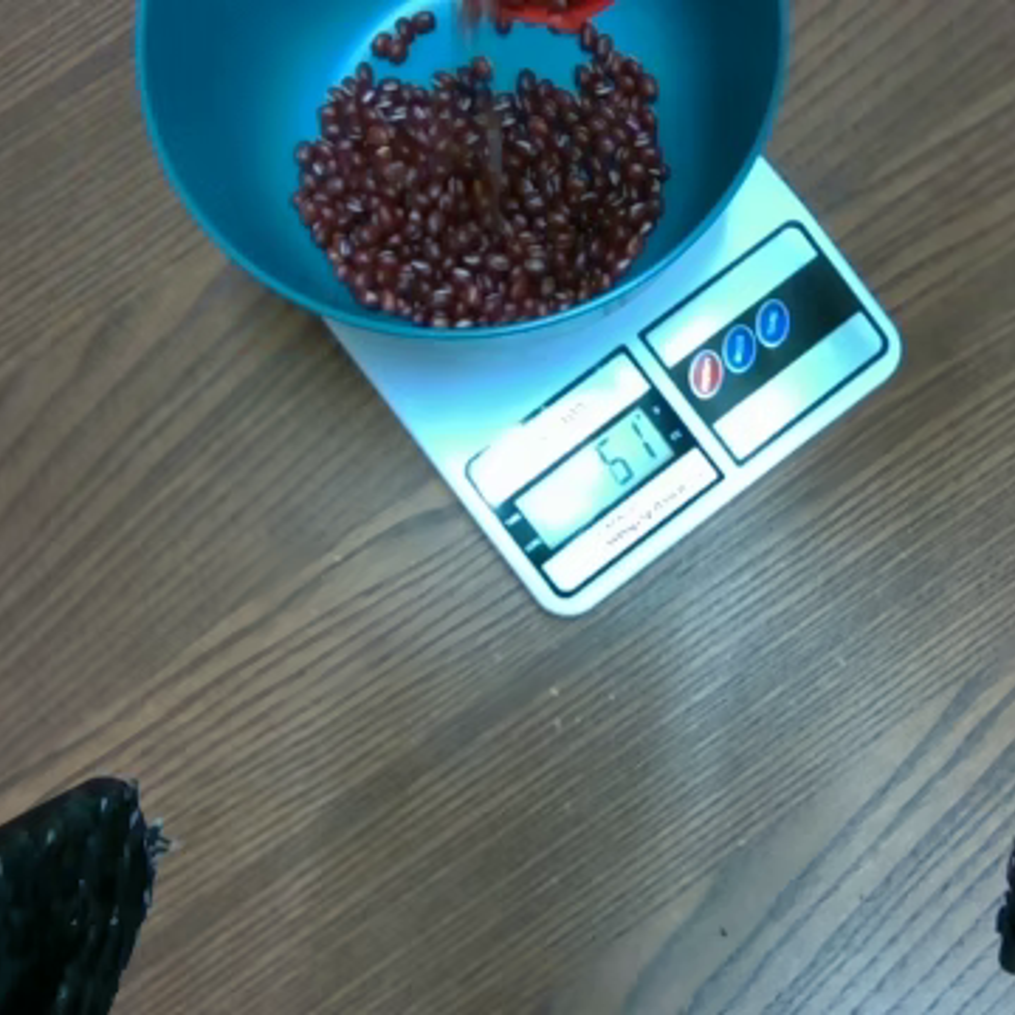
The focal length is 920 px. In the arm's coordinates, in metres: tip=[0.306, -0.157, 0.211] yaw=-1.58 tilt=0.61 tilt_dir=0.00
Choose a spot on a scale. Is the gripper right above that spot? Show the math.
Scale: at (793, 356)
Spot straight below the gripper: (597, 709)
Error right in the picture ≈ 0.066 m
Error up in the picture ≈ 0.118 m
Picture right, in the arm's axes = (cos(yaw), sin(yaw)) = (cos(-1.58), sin(-1.58)) = (-0.009, -1.000)
Picture up, in the arm's axes = (-sin(yaw), cos(yaw)) = (1.000, -0.009)
Move = error right * picture right + error up * picture up = 0.066 * (-0.009, -1.000) + 0.118 * (1.000, -0.009) = (0.117, -0.067) m
New position = tip + move = (0.306, -0.157) + (0.117, -0.067) = (0.423, -0.224) m
Distance to move = sqrt(0.117^2 + (-0.067)^2) = 0.135 m
Lined up (within 0.02 m)? 0.135 >= 0.02, so no
